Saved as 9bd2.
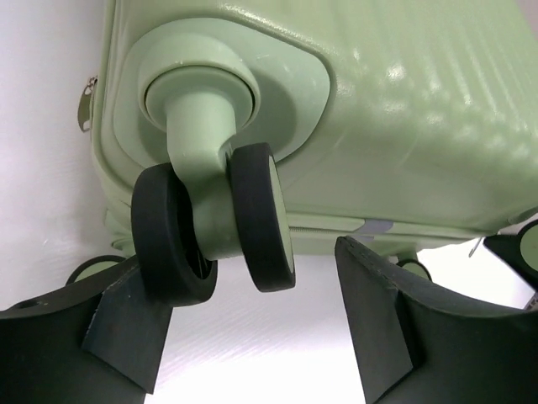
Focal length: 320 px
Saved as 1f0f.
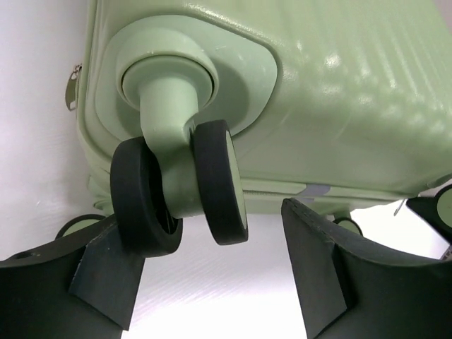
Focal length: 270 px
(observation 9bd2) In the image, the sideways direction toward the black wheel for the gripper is left.
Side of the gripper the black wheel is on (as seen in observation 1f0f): left
